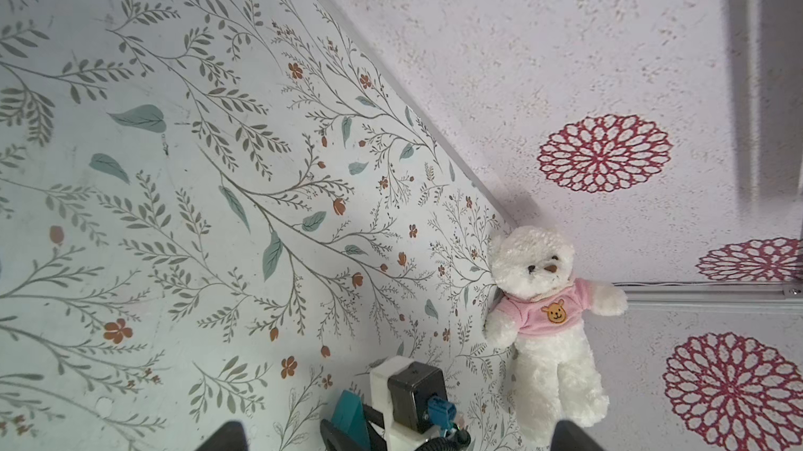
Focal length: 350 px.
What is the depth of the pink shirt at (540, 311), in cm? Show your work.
Actual size ≈ 13.2 cm
Edge pixels: (512, 318), (591, 300)
Apparent size = √((591 − 512)² + (318 − 300)²) = 81 px
Depth = focal length × actual size / apparent size = 350 × 13.2 / 81 = 57.0 cm
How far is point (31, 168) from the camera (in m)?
0.208
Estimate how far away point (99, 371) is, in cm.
22.1
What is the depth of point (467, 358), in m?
0.512
